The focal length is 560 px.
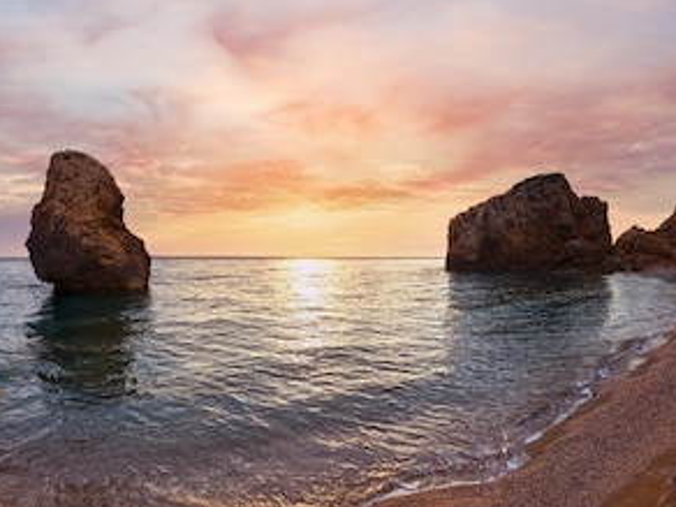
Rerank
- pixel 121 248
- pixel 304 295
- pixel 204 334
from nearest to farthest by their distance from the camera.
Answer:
pixel 204 334 → pixel 121 248 → pixel 304 295

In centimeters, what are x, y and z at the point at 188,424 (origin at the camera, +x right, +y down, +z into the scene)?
(-360, 413, 1308)

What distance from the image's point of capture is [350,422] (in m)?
14.2

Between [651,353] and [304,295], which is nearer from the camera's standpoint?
[651,353]

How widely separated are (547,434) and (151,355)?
14.4m

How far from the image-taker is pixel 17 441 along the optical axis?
11122 mm

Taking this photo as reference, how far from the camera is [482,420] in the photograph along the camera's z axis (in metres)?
14.8

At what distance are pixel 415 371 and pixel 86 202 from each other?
122 ft

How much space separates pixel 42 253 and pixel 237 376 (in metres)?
37.4

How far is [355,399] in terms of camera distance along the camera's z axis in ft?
54.0

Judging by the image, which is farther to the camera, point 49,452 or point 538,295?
point 538,295

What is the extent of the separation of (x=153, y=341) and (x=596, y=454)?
62.6 feet

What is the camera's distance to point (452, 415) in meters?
15.2

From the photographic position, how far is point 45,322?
30.7 meters

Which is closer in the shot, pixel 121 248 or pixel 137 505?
pixel 137 505

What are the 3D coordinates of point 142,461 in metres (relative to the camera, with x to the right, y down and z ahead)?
(-3.86, 4.14, 10.56)

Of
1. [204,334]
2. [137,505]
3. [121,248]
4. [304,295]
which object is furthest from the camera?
[304,295]

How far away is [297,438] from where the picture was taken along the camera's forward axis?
12.7 metres

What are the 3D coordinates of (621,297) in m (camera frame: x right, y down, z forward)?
(20.35, 3.37, 49.42)

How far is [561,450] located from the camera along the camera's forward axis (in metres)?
12.0

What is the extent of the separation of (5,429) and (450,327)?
25016mm

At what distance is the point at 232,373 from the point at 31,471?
31.7 feet

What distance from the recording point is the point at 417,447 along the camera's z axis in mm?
12584
